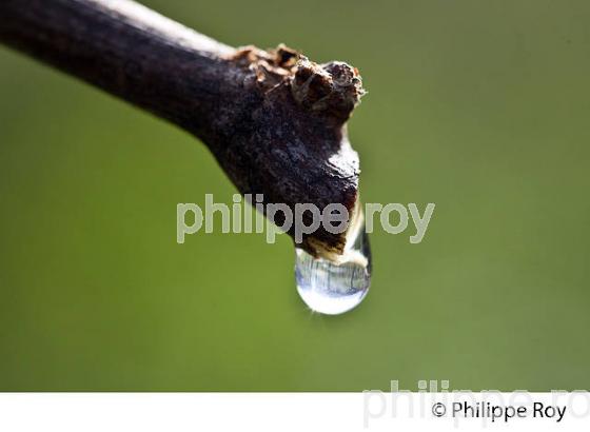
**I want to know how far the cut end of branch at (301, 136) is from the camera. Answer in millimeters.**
Approx. 60 mm

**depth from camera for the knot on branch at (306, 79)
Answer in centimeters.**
Approx. 6.1 cm

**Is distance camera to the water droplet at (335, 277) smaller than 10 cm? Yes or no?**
Yes

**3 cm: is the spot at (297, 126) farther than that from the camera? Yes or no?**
Yes

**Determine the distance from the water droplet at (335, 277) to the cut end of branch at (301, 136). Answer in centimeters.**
Approx. 1.2 cm

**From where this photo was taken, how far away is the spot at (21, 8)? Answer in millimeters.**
Approx. 53 mm

